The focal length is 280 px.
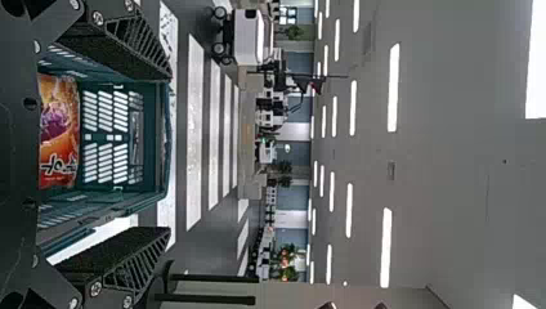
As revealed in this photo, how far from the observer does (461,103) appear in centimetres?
252.3

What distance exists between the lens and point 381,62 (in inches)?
184.44

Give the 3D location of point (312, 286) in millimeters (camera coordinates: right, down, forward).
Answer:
(422, 1440, 3001)

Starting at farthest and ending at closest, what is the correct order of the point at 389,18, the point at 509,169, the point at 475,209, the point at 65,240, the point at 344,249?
the point at 344,249, the point at 389,18, the point at 475,209, the point at 509,169, the point at 65,240

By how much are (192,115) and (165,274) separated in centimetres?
173.8

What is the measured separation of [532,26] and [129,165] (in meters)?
2.516

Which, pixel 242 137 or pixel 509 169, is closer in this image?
pixel 509 169

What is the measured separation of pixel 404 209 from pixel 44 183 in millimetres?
3888

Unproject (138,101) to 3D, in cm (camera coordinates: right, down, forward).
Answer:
(-23.1, -8.9, 47.6)

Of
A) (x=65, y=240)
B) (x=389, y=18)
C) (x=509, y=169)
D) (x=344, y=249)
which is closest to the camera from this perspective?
(x=65, y=240)

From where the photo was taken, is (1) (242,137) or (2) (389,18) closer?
(2) (389,18)

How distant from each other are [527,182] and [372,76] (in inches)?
147.09

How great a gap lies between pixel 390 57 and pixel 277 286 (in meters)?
3.586

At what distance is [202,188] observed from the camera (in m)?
3.821

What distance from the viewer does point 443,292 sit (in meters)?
2.689

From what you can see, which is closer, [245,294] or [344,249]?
[245,294]

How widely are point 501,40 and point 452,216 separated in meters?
1.533

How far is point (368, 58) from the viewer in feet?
17.882

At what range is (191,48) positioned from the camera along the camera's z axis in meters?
3.199

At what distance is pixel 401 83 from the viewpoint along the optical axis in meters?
3.863

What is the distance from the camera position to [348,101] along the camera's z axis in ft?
23.143

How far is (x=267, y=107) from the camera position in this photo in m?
9.393

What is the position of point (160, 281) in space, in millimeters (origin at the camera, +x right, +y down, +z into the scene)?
(-1002, 1141, 2466)
